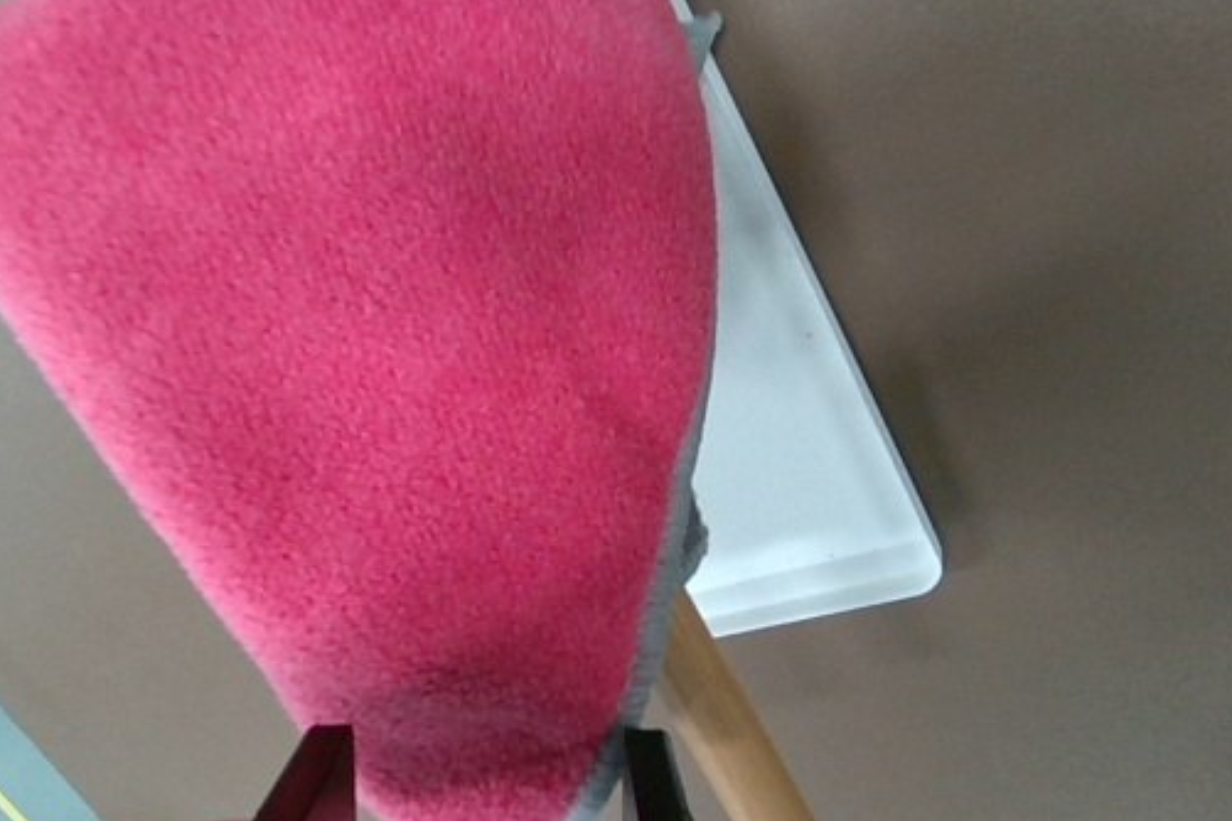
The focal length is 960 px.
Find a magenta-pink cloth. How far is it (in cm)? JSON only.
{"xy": [323, 175], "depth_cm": 14.0}
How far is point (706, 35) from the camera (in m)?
0.213
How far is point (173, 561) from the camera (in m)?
0.380
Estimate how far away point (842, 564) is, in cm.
26.7
